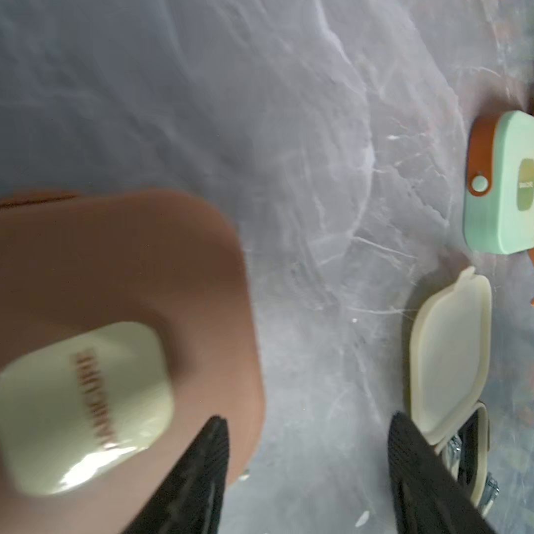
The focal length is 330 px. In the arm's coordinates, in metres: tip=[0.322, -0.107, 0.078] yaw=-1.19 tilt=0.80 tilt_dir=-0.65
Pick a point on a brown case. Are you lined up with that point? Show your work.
Brown case: pixel (61, 263)
Where the gripper would land, going straight down: (248, 379)
Gap right in the image ≈ -0.054 m
Gap up in the image ≈ 0.046 m
Image right, in the arm's axes = (cos(yaw), sin(yaw)) = (cos(-1.19), sin(-1.19)) = (0.372, -0.928)
Image up, in the arm's axes = (-sin(yaw), cos(yaw)) = (0.928, 0.372)
Move = gap right × image right + gap up × image up = -0.054 × (0.372, -0.928) + 0.046 × (0.928, 0.372) = (0.023, 0.067) m
New position = tip + move = (0.322, -0.107) + (0.023, 0.067) = (0.345, -0.040) m
Distance to move = √(0.023² + 0.067²) = 0.071 m
Lined up (within 0.02 m)? 0.071 ≥ 0.02, so no
